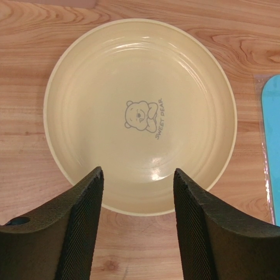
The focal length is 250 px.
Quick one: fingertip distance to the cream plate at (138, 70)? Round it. 16 centimetres.
